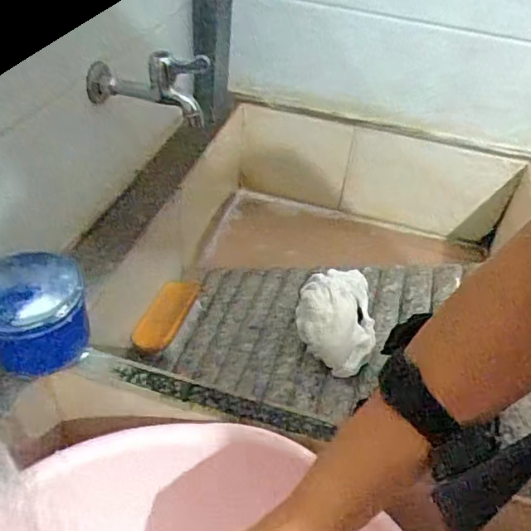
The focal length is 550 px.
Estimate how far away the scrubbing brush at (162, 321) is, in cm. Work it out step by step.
Opposite edges: (186, 280), (142, 352)
True size across the view ≈ 11.6 cm
Size in pixels = sqrt((186 - 142)^2 + (352 - 280)^2) = 84 px
Distance from the camera = focal length * true size / size in pixels = 550 * 11.6 / 84 = 76.0 cm
